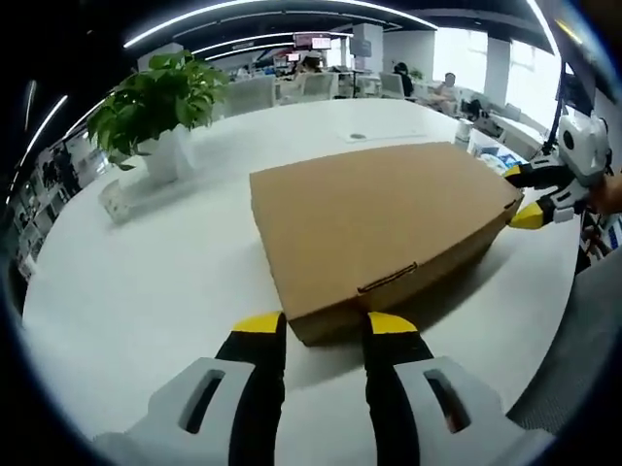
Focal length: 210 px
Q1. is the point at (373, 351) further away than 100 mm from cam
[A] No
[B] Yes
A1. A

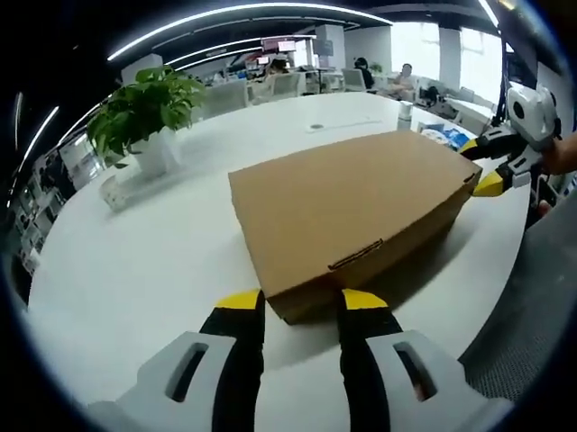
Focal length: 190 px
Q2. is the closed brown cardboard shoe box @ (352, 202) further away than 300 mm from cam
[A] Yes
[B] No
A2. B

